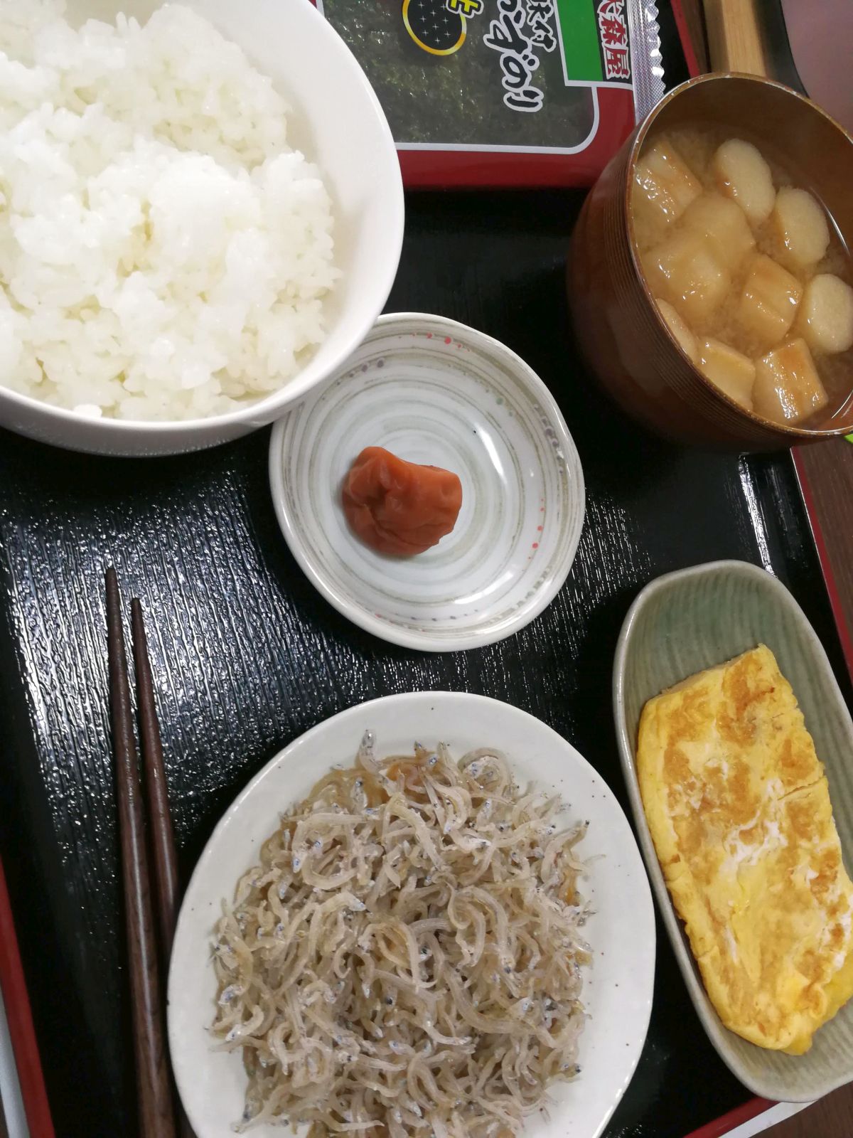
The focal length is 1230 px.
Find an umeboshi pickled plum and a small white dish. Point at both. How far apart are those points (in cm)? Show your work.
Umeboshi pickled plum: at (399, 502), depth ≈ 36.1 cm
Small white dish: at (460, 436), depth ≈ 40.0 cm
Gap in the image plane ≈ 3.0 cm
Depth gap = 40.0 − 36.1 = 3.9 cm
Distance = √(gap in the image plane² + depth gap²) = √(3.0² + 3.9²) = 4.9 cm
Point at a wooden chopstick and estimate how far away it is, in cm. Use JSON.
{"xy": [155, 788], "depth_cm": 32.9}
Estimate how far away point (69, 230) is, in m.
0.302
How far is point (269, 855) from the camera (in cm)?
34.2
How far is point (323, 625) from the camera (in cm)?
36.8
